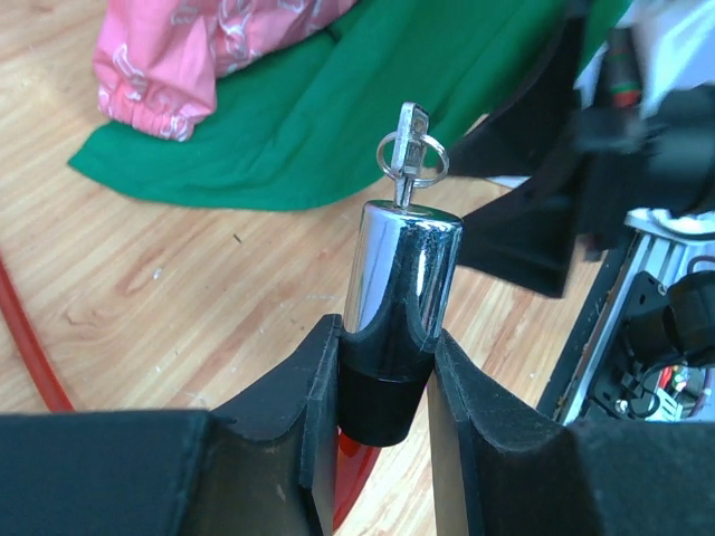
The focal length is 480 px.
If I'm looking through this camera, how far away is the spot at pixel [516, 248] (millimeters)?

238 mm

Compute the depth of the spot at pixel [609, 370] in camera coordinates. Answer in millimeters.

506 mm

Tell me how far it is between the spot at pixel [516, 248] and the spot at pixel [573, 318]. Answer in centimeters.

34.0 cm

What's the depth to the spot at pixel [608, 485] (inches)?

1.3 in

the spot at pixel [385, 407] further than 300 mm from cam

no

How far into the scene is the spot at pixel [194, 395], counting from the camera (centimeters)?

38.7 cm

